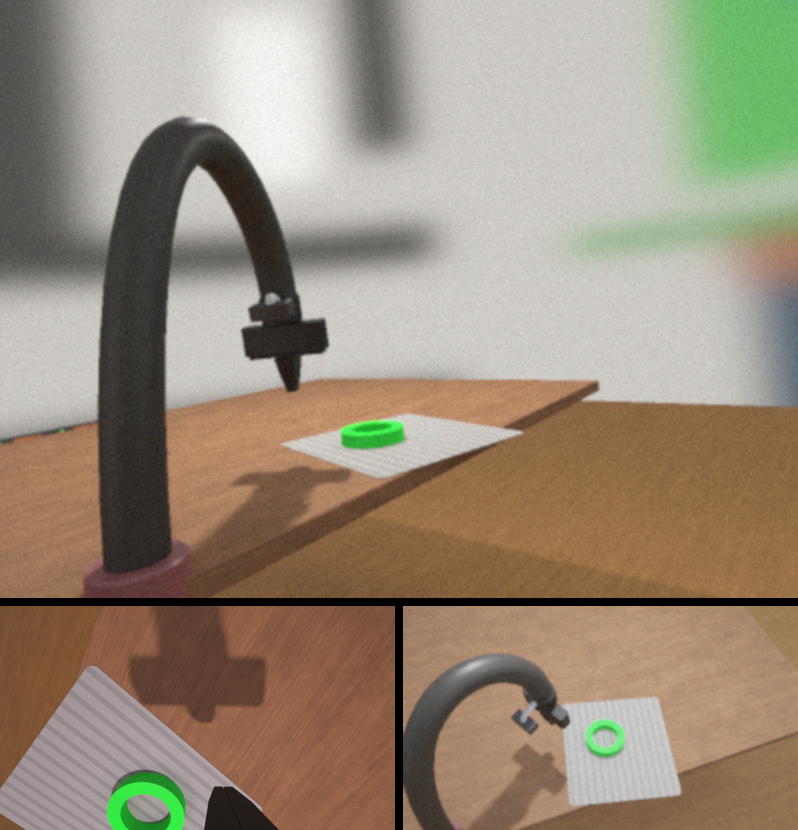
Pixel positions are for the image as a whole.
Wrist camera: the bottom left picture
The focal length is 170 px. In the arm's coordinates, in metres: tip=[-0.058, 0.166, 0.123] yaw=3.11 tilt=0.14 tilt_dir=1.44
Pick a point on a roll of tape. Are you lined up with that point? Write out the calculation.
Roll of tape: pixel (149, 787)
Going straight down, the gripper lands at: (213, 740)
Error right in the picture ~ -0.090 m
Error up in the picture ~ -0.062 m
Picture right, in the arm's axes = (cos(yaw), sin(yaw)) = (cos(3.11), sin(3.11)) = (-1.000, 0.032)
Picture up, in the arm's axes = (-sin(yaw), cos(yaw)) = (-0.032, -1.000)
Move = error right * picture right + error up * picture up = -0.090 * (-1.000, 0.032) + (-0.062) * (-0.032, -1.000) = (0.092, 0.059) m
New position = tip + move = (-0.058, 0.166) + (0.092, 0.059) = (0.034, 0.225) m
Length of the move = sqrt(0.092**2 + 0.059**2) = 0.109 m
Lined up (within 0.02 m)? 0.109 >= 0.02, so no
